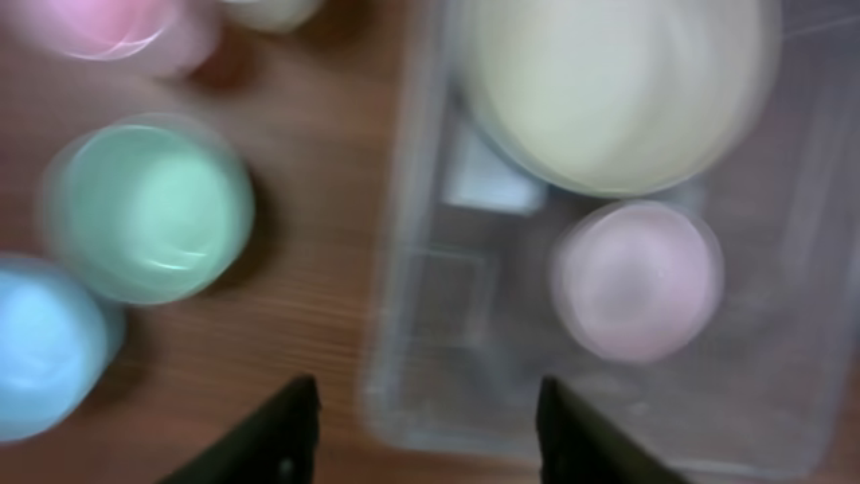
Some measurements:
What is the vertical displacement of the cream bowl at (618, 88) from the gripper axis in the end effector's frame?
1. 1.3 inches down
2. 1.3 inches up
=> 2
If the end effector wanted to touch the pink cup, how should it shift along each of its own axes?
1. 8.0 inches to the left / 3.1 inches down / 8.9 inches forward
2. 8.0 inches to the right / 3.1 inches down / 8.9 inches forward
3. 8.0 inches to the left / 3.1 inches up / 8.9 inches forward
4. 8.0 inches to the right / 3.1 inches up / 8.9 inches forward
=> 3
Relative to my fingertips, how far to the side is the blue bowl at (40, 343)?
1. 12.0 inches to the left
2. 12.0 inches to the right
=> 1
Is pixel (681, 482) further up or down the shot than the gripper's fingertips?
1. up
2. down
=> 2
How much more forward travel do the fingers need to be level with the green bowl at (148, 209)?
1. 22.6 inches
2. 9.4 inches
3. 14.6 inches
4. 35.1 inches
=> 2
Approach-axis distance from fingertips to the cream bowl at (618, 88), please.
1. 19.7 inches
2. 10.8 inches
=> 2
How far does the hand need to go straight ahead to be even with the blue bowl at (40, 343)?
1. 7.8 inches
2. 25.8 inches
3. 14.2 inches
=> 1
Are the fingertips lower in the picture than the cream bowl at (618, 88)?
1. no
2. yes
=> 2
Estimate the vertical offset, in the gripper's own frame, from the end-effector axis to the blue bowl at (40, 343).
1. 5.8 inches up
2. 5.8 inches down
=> 2
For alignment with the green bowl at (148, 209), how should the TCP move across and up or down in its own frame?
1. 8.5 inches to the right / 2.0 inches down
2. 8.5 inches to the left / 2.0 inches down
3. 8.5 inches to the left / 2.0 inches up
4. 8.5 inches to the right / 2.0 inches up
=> 2
